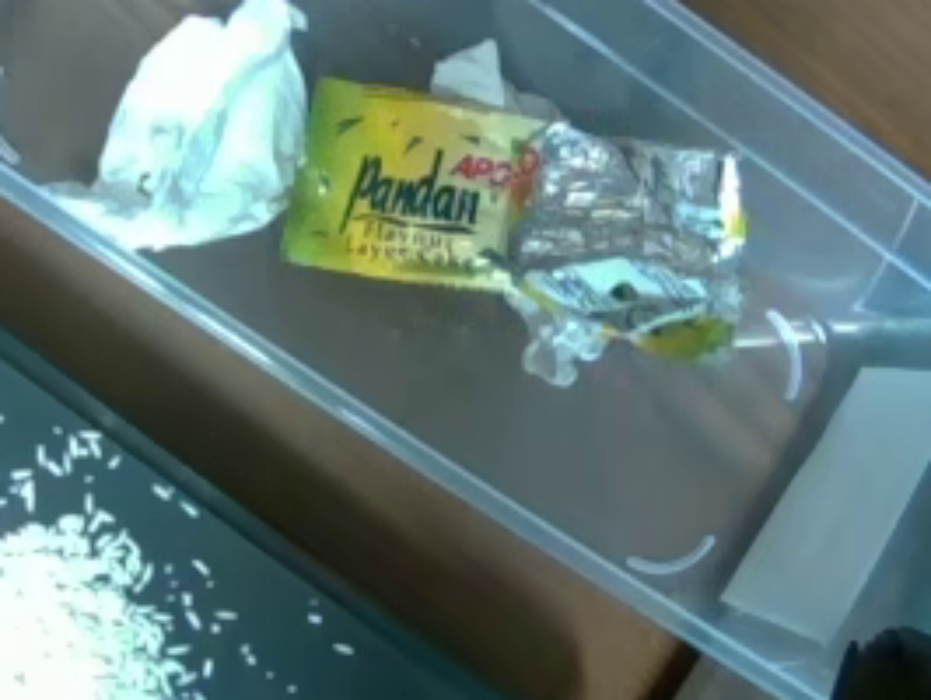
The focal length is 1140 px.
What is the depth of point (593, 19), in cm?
30.3
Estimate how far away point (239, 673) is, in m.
0.353
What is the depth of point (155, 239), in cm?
32.7
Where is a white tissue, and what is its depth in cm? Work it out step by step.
Position in the image: (204, 134)
Edge pixels: (135, 74), (289, 190)
Size in pixels = sqrt((289 - 135)**2 + (190 - 74)**2) = 193 px
True size ~ 5.6 cm
Distance from the camera = focal length * true size / size in pixels = 1140 * 5.6 / 193 = 33.1 cm
